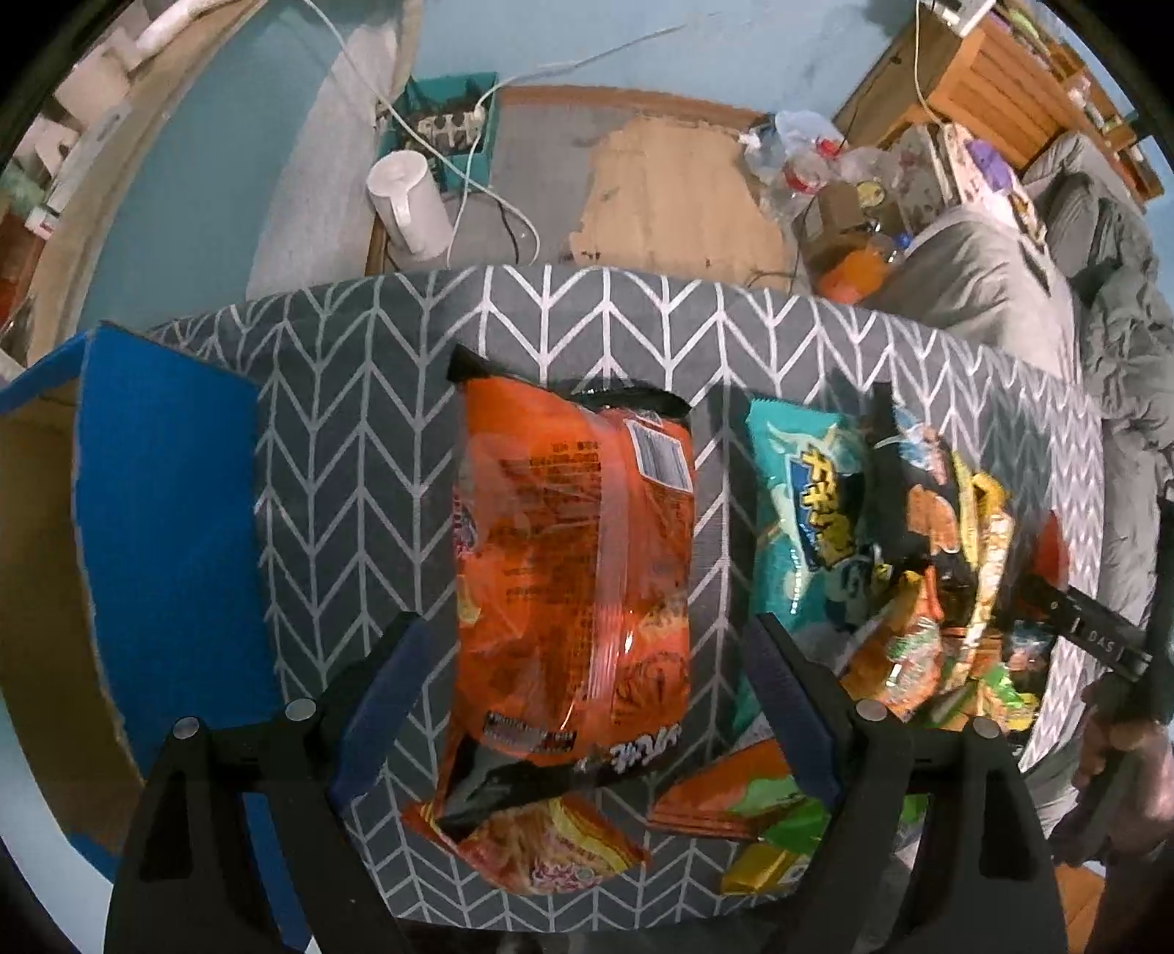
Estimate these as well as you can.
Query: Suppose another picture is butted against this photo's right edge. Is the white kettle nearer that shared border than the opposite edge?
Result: no
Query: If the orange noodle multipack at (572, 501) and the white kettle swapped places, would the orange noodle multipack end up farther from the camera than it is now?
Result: yes
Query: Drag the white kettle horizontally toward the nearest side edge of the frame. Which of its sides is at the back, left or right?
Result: right
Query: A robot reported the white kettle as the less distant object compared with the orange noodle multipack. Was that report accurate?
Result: no
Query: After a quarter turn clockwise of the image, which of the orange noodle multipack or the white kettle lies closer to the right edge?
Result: the white kettle
